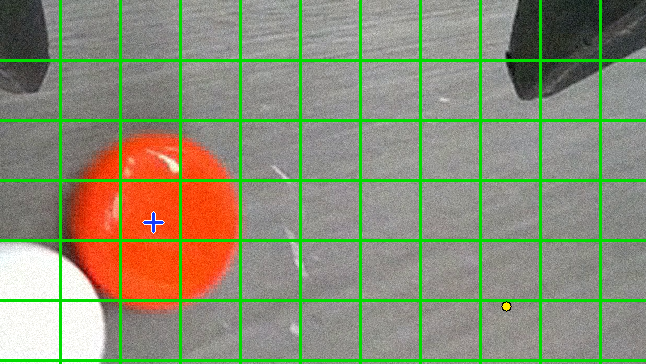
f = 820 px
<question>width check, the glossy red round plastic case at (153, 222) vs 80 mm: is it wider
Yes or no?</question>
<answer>No.</answer>
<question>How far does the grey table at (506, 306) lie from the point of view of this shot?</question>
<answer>322 mm.</answer>
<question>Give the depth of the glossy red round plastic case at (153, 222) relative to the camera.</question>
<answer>219 mm.</answer>
